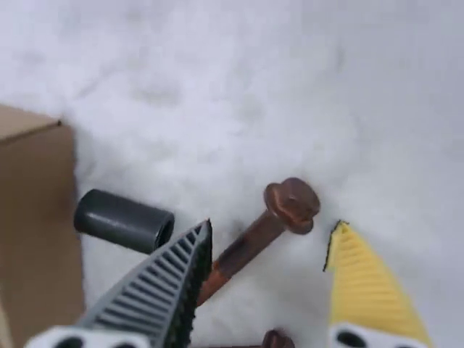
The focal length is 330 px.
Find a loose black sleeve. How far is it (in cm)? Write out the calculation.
Location: (123, 220)
Opposite edges: (117, 244), (130, 199)
Apparent size = sqrt((130 - 117)^2 + (244 - 199)^2) = 47 px
Physical size ≈ 2.0 cm
Depth = focal length * physical size / apparent size = 330 * 2.0 / 47 = 14.0 cm
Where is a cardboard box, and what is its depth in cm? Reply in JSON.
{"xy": [32, 217], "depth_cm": 13.3}
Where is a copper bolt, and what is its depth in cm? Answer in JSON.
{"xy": [254, 243], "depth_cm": 13.4}
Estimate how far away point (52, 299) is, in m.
0.153
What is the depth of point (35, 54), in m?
0.140
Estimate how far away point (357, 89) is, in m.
0.117
